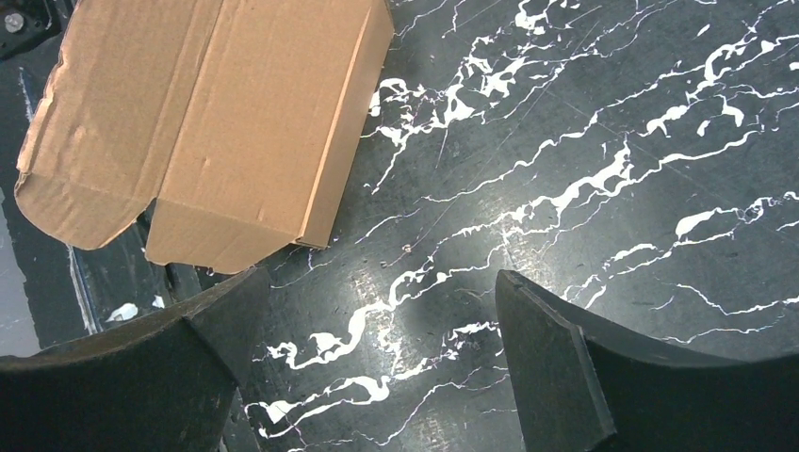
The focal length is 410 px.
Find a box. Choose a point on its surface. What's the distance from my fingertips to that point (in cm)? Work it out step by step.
Where the fingertips would meet: pixel (378, 278), depth ≈ 14.9 cm
Box: pixel (203, 105), depth ≈ 19.4 cm
Ahead = object depth - fingertip depth = 19.4 - 14.9 = 4.5 cm
Right of the fingertips ≈ -8.6 cm
Down from the fingertips ≈ -7.7 cm
Total distance = √(ahead² + right² + down²) = √(4.5² + (-8.6)² + (-7.7)²) = 12.4 cm
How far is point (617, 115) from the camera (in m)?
0.28
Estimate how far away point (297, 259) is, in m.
0.31
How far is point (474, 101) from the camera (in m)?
0.30
